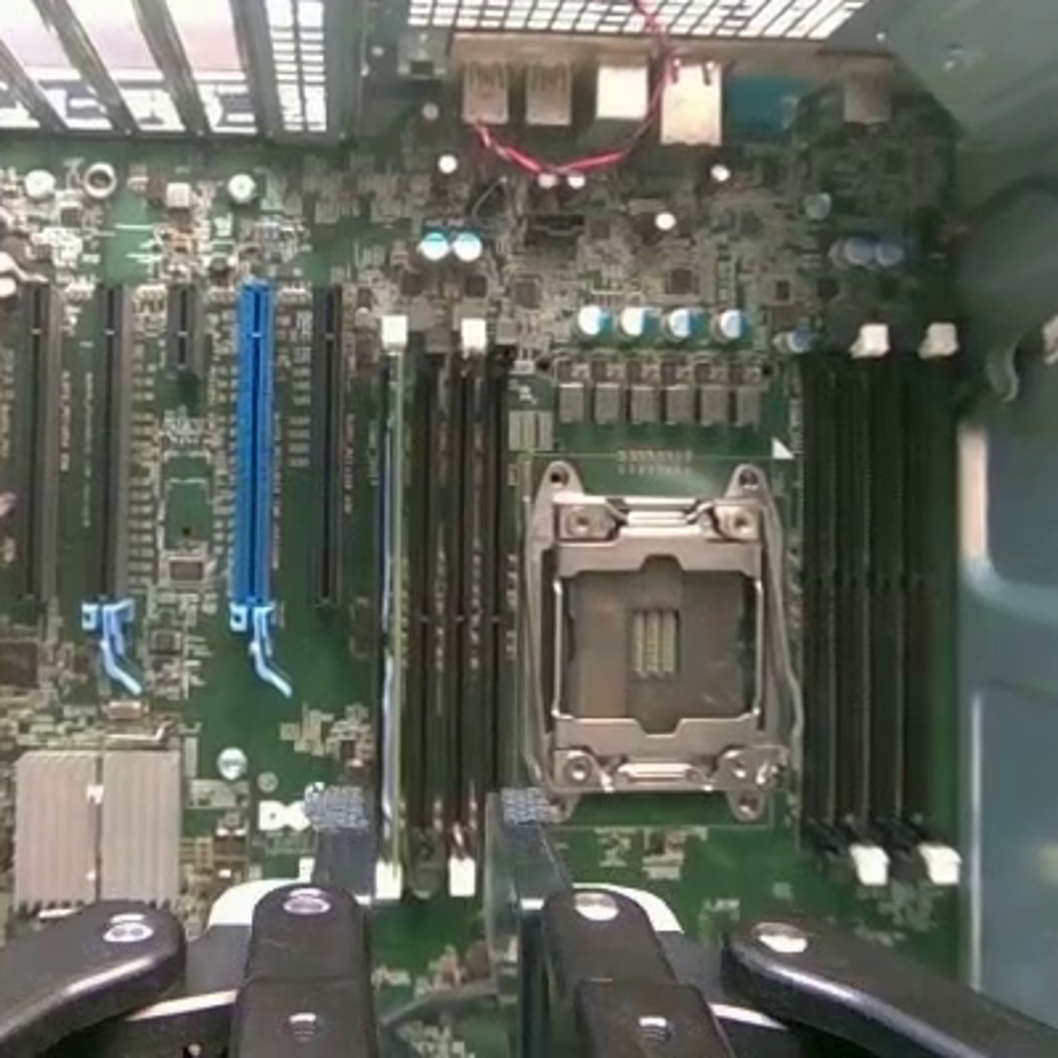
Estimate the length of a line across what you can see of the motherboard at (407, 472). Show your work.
True span: about 25.2 cm
Edges: (391, 127), (431, 988)
Span in pixels = sqrt((431 - 391)^2 + (988 - 127)^2) = 862 px
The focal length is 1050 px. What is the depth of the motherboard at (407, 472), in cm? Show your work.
Depth = focal length * true span / span in pixels = 1050 * 25.2 / 862 = 30.7 cm
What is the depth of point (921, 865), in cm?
29.2
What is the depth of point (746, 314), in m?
0.313
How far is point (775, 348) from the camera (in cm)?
31.3
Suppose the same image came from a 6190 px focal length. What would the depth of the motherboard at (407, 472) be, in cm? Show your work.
Depth = focal length * true span / span in pixels = 6190 * 25.2 / 862 = 181.0 cm
